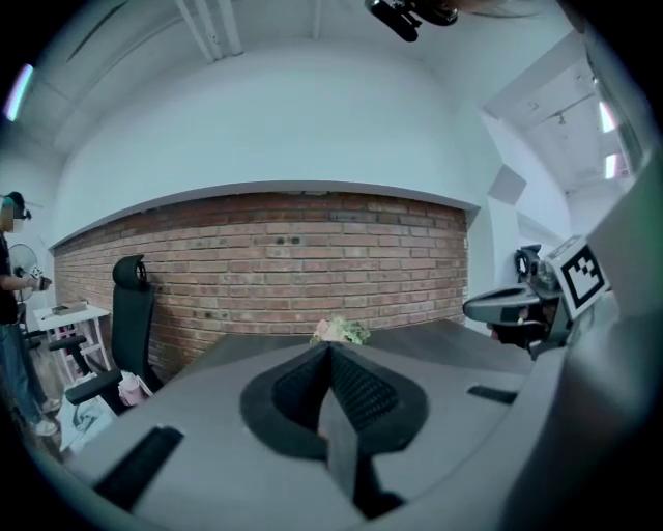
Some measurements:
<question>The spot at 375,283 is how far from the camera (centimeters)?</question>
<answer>It's 74.5 cm away.</answer>
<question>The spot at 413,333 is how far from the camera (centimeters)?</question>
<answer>It's 65.0 cm away.</answer>
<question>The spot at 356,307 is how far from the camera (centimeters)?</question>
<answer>It's 73.1 cm away.</answer>
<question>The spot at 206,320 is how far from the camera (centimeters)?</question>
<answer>It's 63.8 cm away.</answer>
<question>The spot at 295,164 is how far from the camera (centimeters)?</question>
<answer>It's 56.8 cm away.</answer>
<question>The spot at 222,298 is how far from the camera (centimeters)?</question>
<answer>It's 65.4 cm away.</answer>
